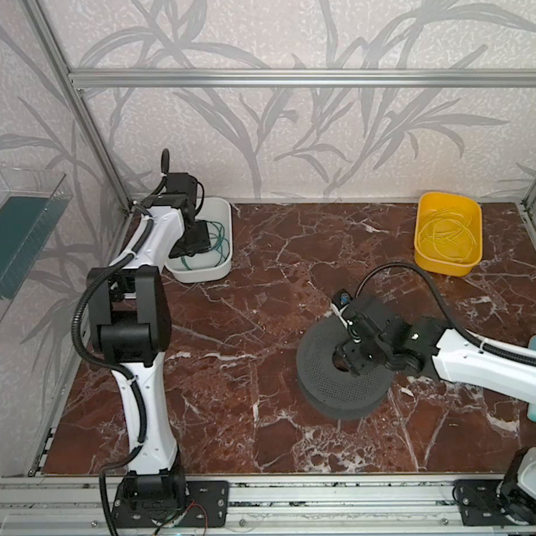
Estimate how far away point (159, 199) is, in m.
0.761
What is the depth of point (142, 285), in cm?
57.1
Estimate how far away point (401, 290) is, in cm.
104.9
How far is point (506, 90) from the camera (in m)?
1.021
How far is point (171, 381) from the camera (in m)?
0.905
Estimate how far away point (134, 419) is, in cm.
61.3
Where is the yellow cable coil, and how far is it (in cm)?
(450, 233), 113.5 cm
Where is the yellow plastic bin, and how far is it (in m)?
(448, 237), 1.134 m
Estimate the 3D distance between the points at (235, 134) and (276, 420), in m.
0.695
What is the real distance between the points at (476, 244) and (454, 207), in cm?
15.2
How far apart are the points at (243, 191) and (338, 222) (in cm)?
30.0
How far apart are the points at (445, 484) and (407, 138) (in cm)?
79.9
